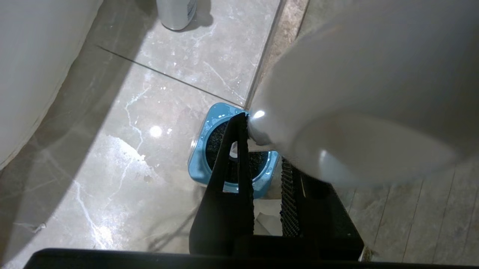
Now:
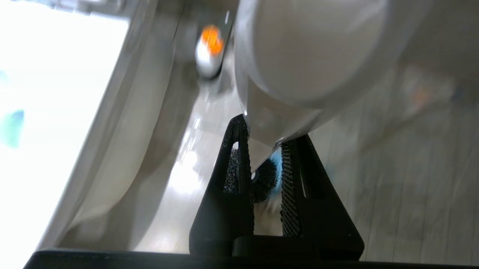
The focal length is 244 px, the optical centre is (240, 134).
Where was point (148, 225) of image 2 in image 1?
[46, 213]
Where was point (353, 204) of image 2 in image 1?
[357, 210]
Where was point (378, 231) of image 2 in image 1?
[382, 248]
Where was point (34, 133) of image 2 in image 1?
out of view
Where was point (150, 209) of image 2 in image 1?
[53, 187]
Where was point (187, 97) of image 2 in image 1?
[139, 17]
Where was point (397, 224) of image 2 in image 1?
[406, 240]
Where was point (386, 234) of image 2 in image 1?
[392, 251]
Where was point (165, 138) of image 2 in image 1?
[94, 76]
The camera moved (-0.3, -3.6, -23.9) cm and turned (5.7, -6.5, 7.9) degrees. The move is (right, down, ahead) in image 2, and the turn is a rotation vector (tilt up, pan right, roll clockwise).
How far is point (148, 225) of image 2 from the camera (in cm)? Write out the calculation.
Match in image 1: (46, 213)
Lens distortion: small
Corrected for the turn = (46, 213) rotated by (-5.7, 6.5, -7.9) degrees = (94, 257)
Disparity in x = 94 − 148 = -54 px
Pixels from centre = 94 − 240 = -146 px
Depth = (focal length × move right − pixels from centre × move ahead) / disparity = (244 × (-0.3) − (-146) × (-23.9)) / (-54) = (-73.2 − 3489.4) / (-54) = -3562.6 / (-54) = 66.0 cm
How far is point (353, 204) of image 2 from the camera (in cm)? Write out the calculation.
Match in image 1: (357, 210)
Lens distortion: small
Corrected for the turn = (357, 210) rotated by (-5.7, 6.5, -7.9) degrees = (411, 223)
Disparity in x = 411 − 353 = 58 px
Pixels from centre = 411 − 240 = 171 px
Depth = (focal length × move right − pixels from centre × move ahead) / disparity = (244 × (-0.3) − 171 × (-23.9)) / 58 = (-73.2 − (-4086.9)) / 58 = 4013.7 / 58 = 69.2 cm
